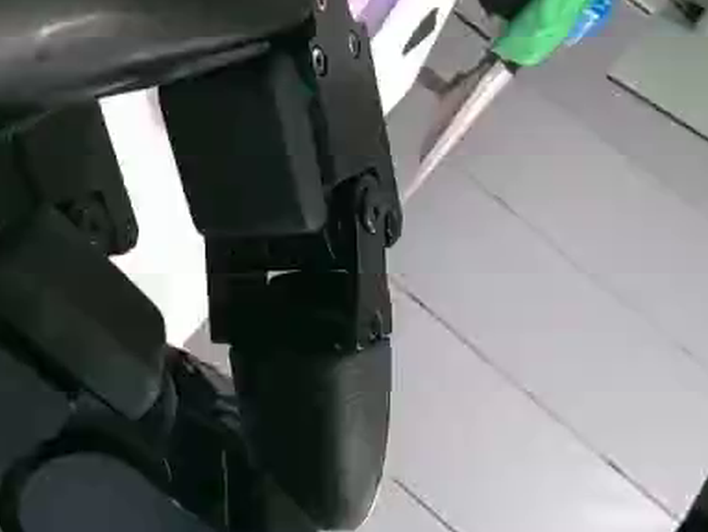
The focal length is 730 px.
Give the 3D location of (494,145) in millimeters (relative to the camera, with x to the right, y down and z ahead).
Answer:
(380, -331, 1979)

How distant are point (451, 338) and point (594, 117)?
0.75 metres

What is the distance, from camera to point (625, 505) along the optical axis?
1.77m

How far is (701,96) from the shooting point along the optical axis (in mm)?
1293

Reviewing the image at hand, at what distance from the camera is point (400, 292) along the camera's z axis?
6.100ft

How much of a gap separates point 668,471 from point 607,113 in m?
0.95

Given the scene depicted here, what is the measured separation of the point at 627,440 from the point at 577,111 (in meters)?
0.88

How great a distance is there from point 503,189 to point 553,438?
644 mm

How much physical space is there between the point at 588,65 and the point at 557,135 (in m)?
0.25

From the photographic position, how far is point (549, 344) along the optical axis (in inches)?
73.02

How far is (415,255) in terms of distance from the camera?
1.89m

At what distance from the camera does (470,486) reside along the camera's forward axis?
1750 millimetres

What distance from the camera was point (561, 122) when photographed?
2.01 meters

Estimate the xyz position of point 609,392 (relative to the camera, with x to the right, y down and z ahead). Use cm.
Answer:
(62.6, 31.1, 183.9)

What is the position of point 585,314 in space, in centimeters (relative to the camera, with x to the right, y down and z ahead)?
(58.5, 12.3, 188.3)

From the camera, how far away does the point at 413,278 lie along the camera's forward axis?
1869mm

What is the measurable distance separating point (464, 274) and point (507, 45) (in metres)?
0.93

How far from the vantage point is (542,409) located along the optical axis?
1.81 m
